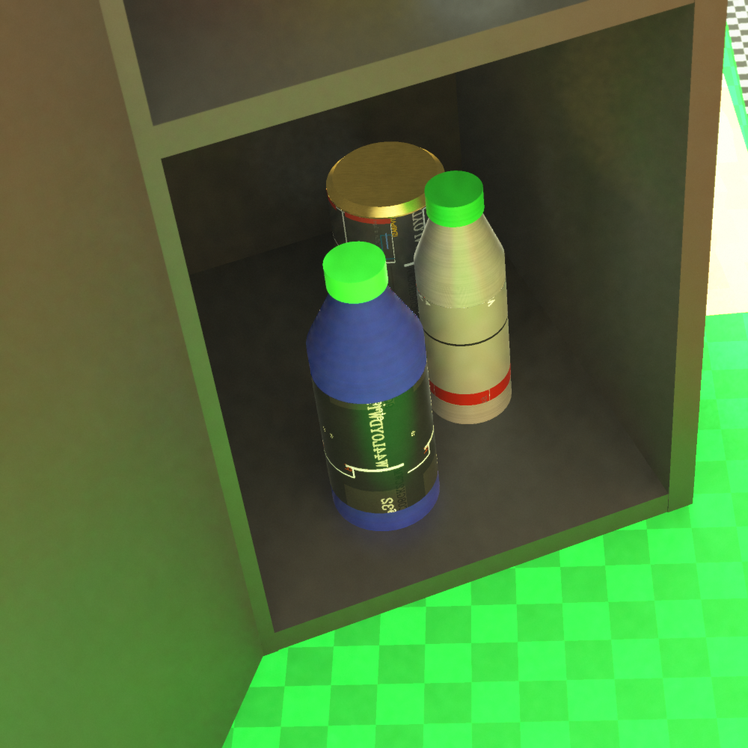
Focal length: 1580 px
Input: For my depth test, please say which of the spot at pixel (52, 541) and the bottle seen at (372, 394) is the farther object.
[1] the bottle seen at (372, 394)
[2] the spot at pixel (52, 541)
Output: [1] the bottle seen at (372, 394)
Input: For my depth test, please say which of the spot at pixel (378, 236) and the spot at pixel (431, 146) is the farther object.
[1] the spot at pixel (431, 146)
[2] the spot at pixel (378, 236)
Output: [1] the spot at pixel (431, 146)
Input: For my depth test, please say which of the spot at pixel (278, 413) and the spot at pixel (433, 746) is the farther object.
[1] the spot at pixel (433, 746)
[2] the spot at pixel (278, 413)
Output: [2] the spot at pixel (278, 413)
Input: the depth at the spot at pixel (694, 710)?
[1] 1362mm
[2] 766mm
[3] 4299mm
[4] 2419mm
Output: [2] 766mm
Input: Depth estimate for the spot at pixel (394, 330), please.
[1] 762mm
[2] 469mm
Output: [1] 762mm
